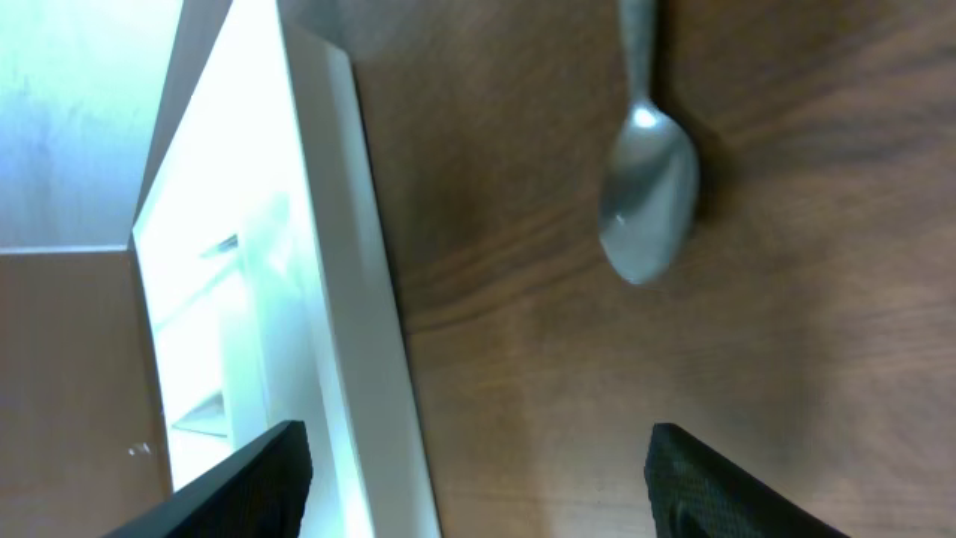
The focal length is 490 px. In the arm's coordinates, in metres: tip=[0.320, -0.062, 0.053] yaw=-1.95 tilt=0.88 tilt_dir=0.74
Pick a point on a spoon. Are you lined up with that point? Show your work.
Spoon: at (649, 189)
Spot straight below the gripper: (640, 377)
Error right in the picture ≈ 0.006 m
Error up in the picture ≈ 0.052 m
Picture right, in the arm's axes = (cos(yaw), sin(yaw)) = (cos(-1.95), sin(-1.95)) = (-0.370, -0.929)
Picture up, in the arm's axes = (-sin(yaw), cos(yaw)) = (0.929, -0.370)
Move = error right × picture right + error up × picture up = 0.006 × (-0.370, -0.929) + 0.052 × (0.929, -0.370) = (0.046, -0.025) m
Target = tip + move = (0.320, -0.062) + (0.046, -0.025) = (0.366, -0.087) m
Distance to move = √(0.046² + (-0.025)²) = 0.052 m
Lined up (within 0.02 m)? 0.052 ≥ 0.02, so no
